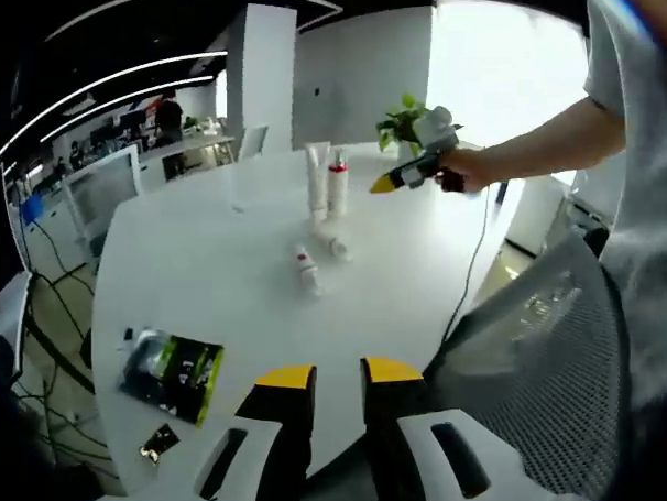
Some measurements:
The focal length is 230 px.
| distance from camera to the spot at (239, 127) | 2433 mm |
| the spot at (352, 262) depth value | 424 mm |
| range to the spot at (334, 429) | 191 mm |
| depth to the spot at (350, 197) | 681 mm |
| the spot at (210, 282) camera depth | 363 mm |
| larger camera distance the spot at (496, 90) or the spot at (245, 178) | The spot at (496, 90) |
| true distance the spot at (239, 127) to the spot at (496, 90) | 2924 mm |
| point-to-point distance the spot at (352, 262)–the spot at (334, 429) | 288 mm |
